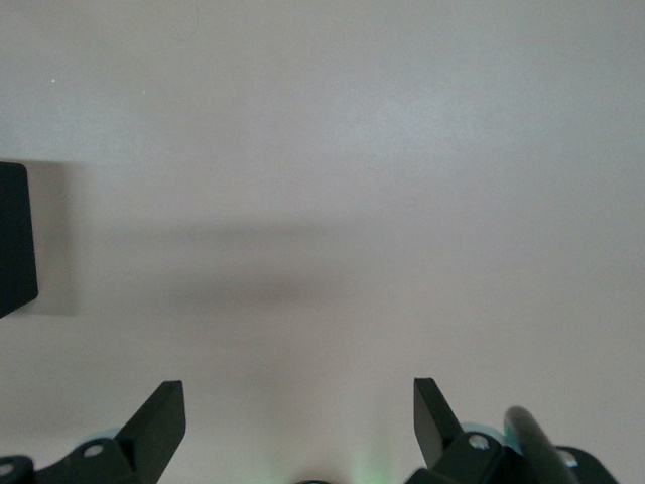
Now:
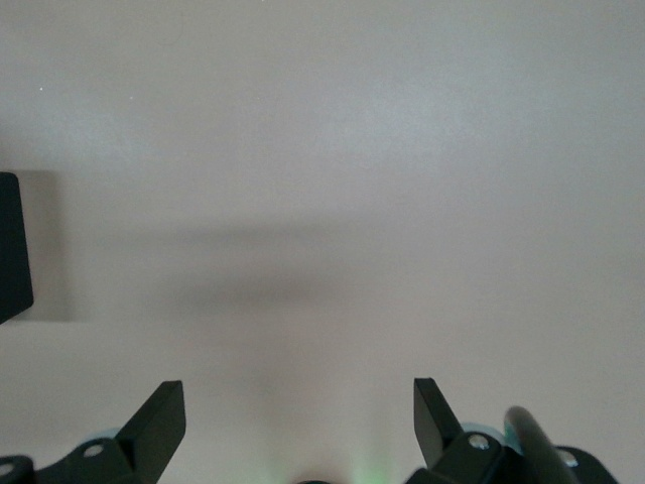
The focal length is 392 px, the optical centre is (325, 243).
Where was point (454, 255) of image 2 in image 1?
[461, 258]
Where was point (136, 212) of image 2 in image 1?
[144, 206]
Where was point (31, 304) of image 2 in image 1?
[35, 296]
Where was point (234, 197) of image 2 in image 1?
[243, 194]
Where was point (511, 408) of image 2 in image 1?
[511, 409]
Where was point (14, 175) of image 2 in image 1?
[23, 166]
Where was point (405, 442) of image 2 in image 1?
[407, 443]
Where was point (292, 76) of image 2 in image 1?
[306, 75]
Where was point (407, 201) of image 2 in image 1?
[416, 202]
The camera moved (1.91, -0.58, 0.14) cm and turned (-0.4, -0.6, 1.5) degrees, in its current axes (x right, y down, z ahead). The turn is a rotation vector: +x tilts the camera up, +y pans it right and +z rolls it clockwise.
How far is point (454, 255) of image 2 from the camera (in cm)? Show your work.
Match in image 1: (461, 258)
Lens distortion: small
Without the rotation = (461, 258) rotated by (0.4, 0.6, -1.5) degrees = (466, 252)
Parallax in x = 466 - 454 = 12 px
Pixels from centre = 466 - 325 = 141 px
Depth = (focal length * move right - pixels from centre * move ahead) / parallax = (392 * 1.91 - 141 * 0.14) / 12 = (748.72 - 19.74) / 12 = 728.98 / 12 = 60.7 cm
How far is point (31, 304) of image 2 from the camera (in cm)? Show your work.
Match in image 1: (35, 296)
Lens distortion: small
Without the rotation = (35, 296) rotated by (0.4, 0.6, -1.5) degrees = (43, 300)
Parallax in x = 43 - 31 = 12 px
Pixels from centre = 43 - 325 = -282 px
Depth = (focal length * move right - pixels from centre * move ahead) / parallax = (392 * 1.91 - (-282) * 0.14) / 12 = (748.72 - (-39.48)) / 12 = 788.2 / 12 = 65.7 cm
